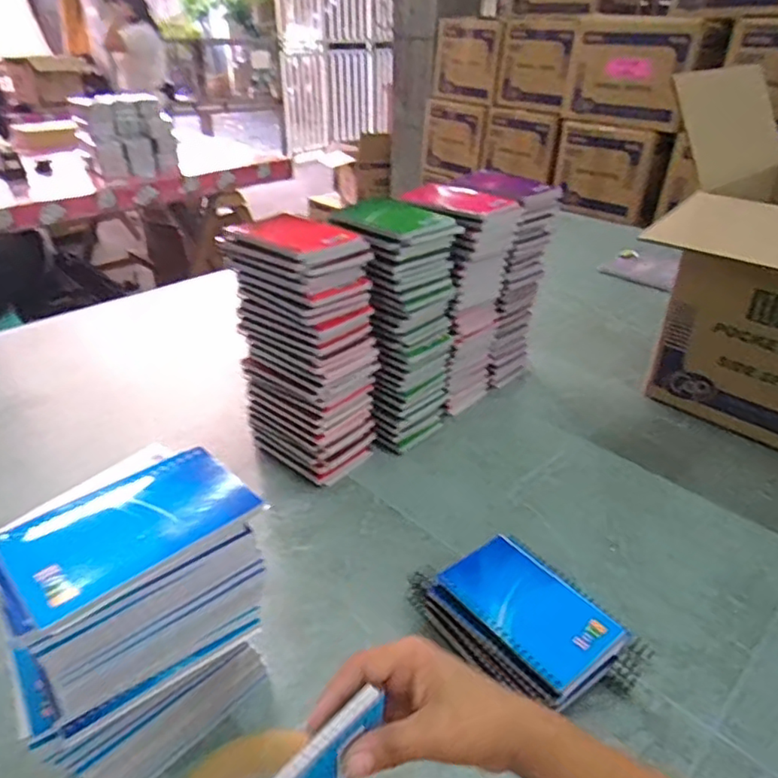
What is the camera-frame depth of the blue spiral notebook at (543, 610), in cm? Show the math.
Edges: (452, 564), (594, 682)
Physical size across the view ≈ 15.2 cm
Size in the image = √((594 − 452)² + (682 − 564)²) = 185 px
Focal length ≈ 590 px
Depth = focal length × physical size / size in the image = 590 × 15.2 / 185 = 48.5 cm
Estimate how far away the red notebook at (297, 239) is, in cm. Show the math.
Edges: (227, 232), (368, 247)
Physical size across the view ≈ 14.6 cm
Size in the image = √((368 − 227)² + (247 − 232)²) = 142 px
Depth = focal length × physical size / size in the image = 590 × 14.6 / 142 = 60.7 cm
